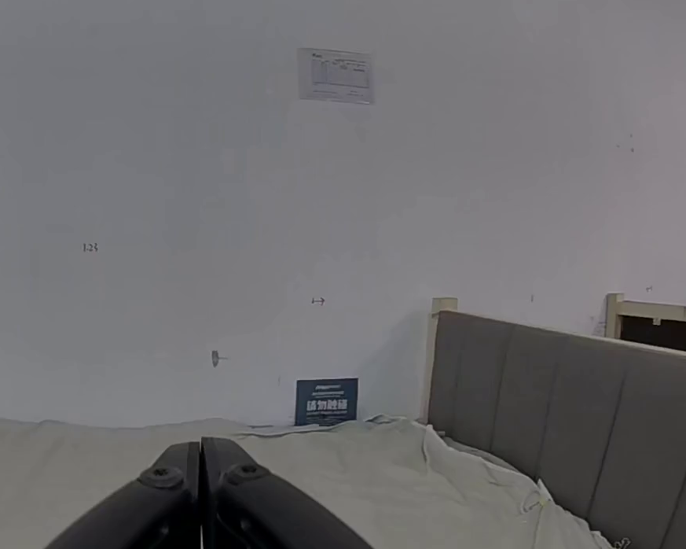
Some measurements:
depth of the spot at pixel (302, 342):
1192 mm.
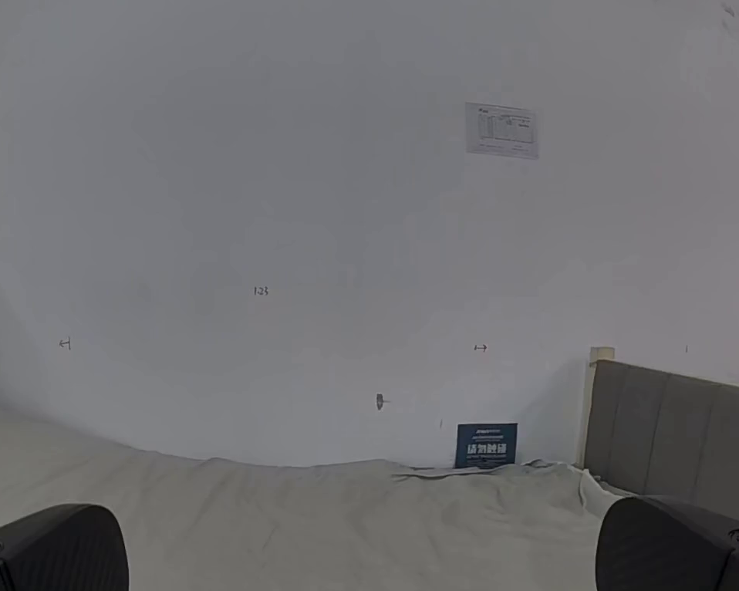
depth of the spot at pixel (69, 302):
1149 mm.
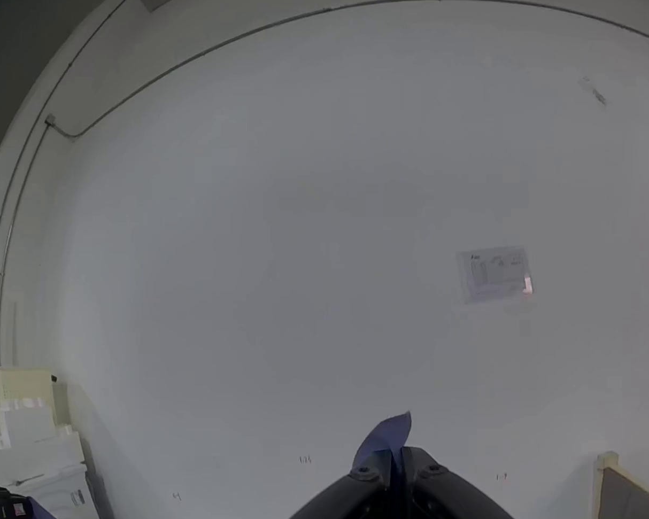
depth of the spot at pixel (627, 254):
675 mm.
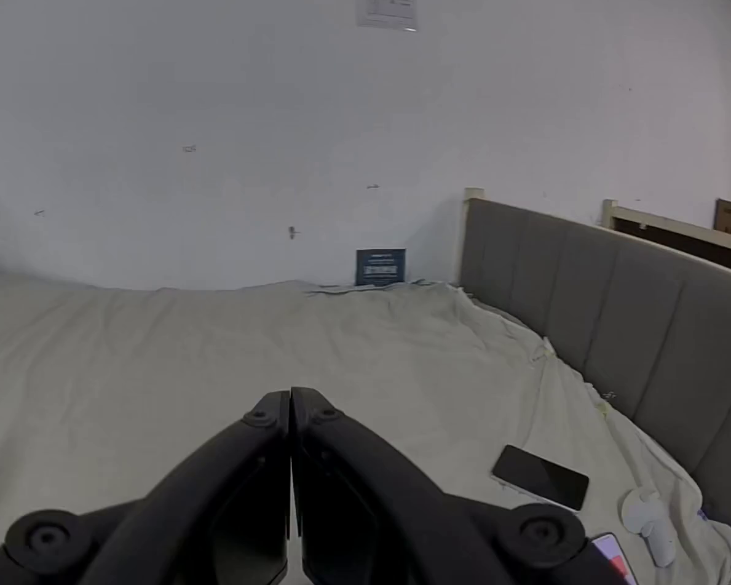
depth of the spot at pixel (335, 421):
88 mm.
